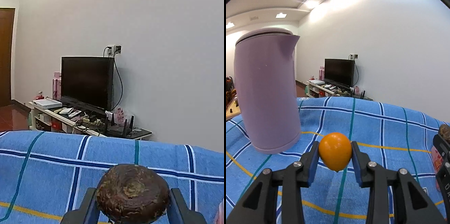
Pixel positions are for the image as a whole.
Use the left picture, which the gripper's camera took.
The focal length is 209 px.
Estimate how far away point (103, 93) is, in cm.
170.5
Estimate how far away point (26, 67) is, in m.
3.152
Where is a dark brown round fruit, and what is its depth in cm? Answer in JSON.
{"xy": [132, 194], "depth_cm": 10.6}
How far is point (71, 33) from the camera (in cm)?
210.2
